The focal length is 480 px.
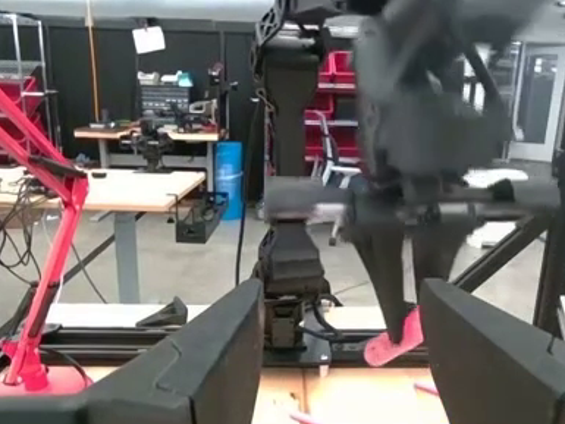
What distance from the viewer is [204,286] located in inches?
113.14

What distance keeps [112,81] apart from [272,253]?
4145 millimetres

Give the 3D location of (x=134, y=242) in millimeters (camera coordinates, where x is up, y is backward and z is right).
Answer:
(-144, -2232, -685)

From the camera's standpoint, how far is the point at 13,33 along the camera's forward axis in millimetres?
4232

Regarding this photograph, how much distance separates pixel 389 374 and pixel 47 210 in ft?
5.299

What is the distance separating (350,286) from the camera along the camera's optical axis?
119.18 inches

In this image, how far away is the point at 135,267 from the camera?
2.274 meters

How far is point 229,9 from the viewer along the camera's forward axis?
15.217 ft

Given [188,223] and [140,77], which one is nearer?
[188,223]

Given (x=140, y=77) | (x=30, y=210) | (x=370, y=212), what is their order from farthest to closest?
1. (x=140, y=77)
2. (x=30, y=210)
3. (x=370, y=212)

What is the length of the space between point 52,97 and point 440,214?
4.580 m

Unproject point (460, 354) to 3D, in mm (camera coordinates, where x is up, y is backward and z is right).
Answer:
(-26, -83, 32)

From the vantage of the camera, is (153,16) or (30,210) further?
(153,16)

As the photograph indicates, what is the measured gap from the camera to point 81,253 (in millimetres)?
3415

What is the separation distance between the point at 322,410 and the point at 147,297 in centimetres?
233.1

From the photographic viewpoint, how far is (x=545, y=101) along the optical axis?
4.413m

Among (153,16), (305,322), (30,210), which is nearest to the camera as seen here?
(305,322)

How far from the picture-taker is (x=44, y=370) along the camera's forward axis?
543mm

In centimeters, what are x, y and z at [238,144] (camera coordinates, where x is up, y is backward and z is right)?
(51.7, -369.3, -33.5)

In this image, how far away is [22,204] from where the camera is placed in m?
1.829

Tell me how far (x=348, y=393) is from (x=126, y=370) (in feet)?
1.831

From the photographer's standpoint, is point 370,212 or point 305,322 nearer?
point 370,212

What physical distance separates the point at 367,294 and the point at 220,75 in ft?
7.410
